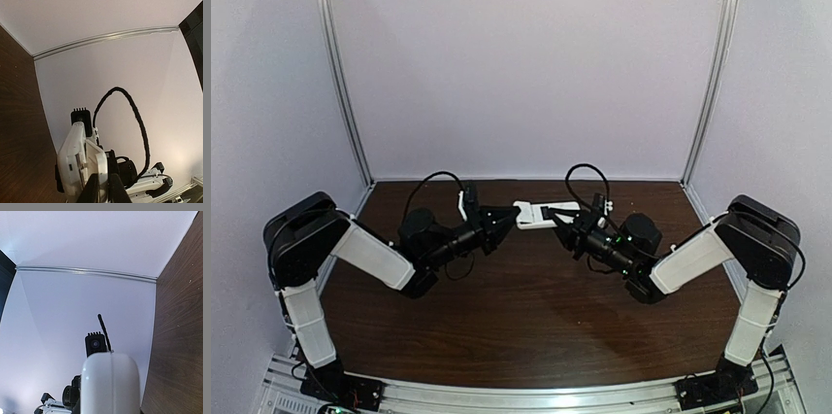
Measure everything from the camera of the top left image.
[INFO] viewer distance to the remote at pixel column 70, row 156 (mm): 84
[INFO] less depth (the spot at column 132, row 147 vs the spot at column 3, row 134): spot at column 3, row 134
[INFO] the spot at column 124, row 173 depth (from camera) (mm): 264
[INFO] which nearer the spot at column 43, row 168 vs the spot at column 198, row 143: spot at column 43, row 168
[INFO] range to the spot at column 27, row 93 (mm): 504
